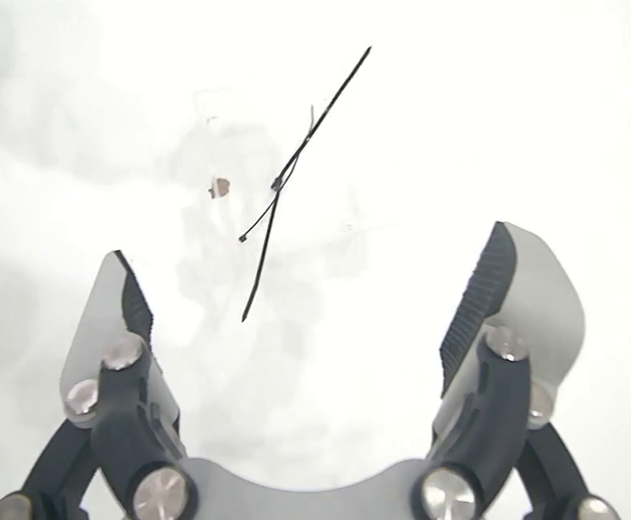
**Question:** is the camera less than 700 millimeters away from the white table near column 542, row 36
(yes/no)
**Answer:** Yes.

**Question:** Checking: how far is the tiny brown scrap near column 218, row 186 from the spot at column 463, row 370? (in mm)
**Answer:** 197 millimeters.

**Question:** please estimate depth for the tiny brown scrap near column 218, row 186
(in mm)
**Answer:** 243 millimeters.

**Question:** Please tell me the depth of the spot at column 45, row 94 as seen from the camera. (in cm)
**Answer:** 21.6 centimeters.

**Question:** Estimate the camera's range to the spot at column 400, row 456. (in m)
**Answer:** 0.287 meters.

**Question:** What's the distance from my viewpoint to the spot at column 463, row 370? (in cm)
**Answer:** 8.2 centimeters.

